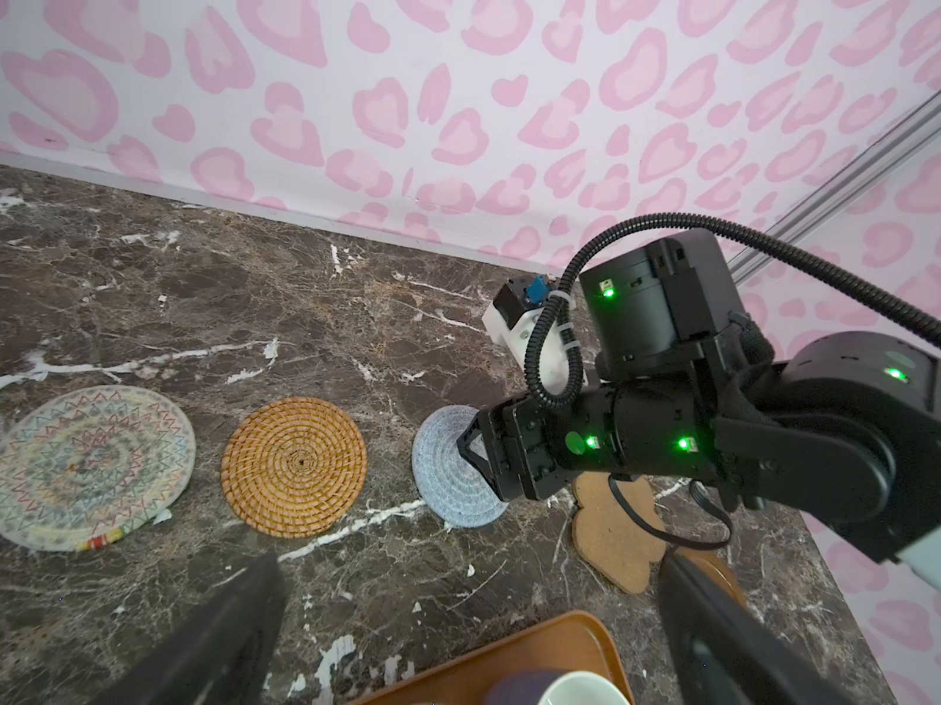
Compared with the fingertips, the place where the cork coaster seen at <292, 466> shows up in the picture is higher.
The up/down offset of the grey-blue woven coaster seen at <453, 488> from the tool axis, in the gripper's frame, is 7 inches down.
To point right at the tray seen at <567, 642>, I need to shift 3 inches right and 10 inches down.
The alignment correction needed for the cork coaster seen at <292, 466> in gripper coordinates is 5 inches left and 5 inches down.
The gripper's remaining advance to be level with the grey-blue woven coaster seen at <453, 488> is 8 inches.
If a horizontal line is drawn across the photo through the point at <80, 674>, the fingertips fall above it.
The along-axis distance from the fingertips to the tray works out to 5 inches.
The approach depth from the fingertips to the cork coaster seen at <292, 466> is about 7 inches.
